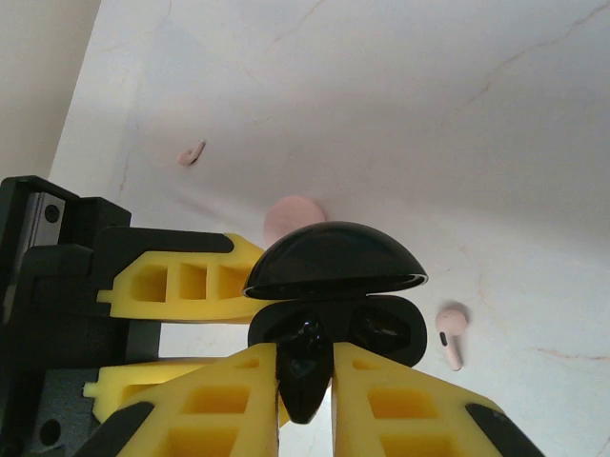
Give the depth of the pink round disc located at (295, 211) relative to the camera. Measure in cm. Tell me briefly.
The pink round disc located at (295, 211) is at a depth of 26.4 cm.

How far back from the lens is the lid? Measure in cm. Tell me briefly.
The lid lies at roughly 9.1 cm from the camera.

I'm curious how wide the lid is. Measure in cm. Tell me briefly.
The breadth of the lid is about 2.0 cm.

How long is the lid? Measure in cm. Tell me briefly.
The true length of the lid, not its pixel size, is 3.8 cm.

